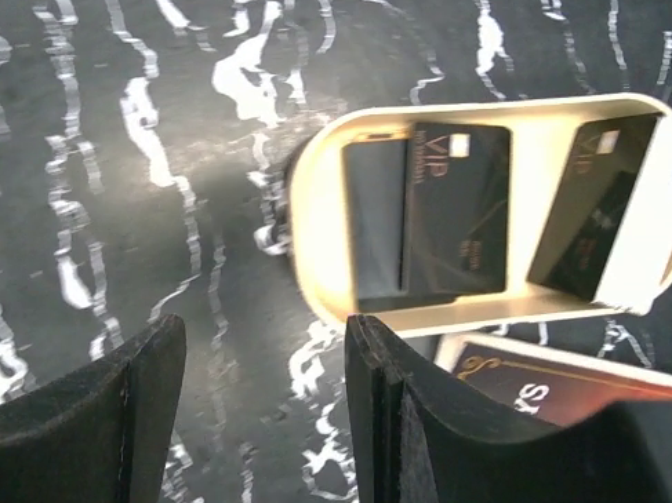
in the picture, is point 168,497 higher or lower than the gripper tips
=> In the picture, point 168,497 appears lower than the gripper tips.
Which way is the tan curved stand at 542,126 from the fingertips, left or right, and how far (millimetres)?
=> Roughly 139 mm to the right.
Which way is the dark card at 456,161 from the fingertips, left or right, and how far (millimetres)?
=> Roughly 91 mm to the right.
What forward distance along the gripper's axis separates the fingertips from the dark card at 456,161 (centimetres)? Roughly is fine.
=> Close to 13 cm.
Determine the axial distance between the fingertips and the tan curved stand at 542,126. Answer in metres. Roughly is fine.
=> The tan curved stand at 542,126: 0.15 m.
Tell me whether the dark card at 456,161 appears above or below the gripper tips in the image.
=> In the image, the dark card at 456,161 is above the gripper tips.
